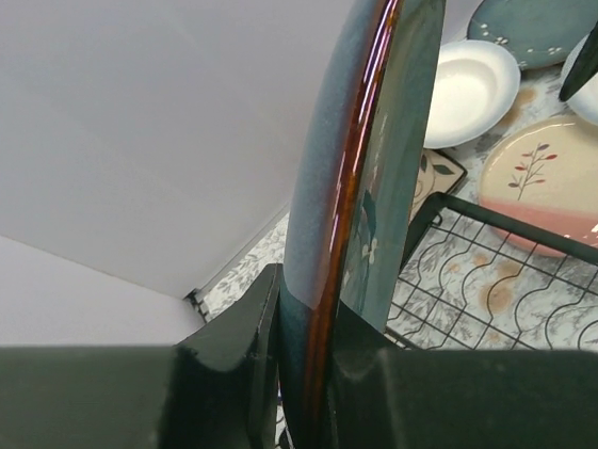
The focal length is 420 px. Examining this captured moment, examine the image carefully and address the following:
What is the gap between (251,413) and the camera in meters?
0.066

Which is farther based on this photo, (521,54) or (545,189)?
(521,54)

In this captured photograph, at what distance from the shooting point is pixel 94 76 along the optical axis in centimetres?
52.9

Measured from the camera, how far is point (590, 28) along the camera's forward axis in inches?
24.40

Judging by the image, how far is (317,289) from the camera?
92 millimetres

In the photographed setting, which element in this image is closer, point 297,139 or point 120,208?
point 120,208

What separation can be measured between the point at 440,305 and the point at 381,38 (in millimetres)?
541

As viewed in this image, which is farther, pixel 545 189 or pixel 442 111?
pixel 442 111

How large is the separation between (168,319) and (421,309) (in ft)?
1.454

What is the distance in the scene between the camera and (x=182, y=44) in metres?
0.560

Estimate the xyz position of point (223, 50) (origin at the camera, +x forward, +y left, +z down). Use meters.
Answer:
(0.592, 0.108, -0.247)

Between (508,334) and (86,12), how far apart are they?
64.3 centimetres

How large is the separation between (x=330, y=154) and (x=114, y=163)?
59.3 centimetres

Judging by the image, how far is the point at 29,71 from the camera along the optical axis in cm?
49.0

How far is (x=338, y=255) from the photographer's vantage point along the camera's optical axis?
0.298ft

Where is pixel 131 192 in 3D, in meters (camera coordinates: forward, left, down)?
(0.651, 0.262, -0.050)

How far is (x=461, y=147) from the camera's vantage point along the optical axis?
2.164 feet

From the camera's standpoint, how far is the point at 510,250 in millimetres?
558

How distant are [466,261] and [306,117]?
357mm

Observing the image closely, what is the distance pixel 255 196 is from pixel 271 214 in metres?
0.057

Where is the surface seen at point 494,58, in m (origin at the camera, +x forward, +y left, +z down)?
(0.653, -0.307, -0.261)

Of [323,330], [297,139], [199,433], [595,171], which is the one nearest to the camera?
[199,433]

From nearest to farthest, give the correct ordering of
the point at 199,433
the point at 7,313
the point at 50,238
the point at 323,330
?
the point at 199,433
the point at 323,330
the point at 7,313
the point at 50,238
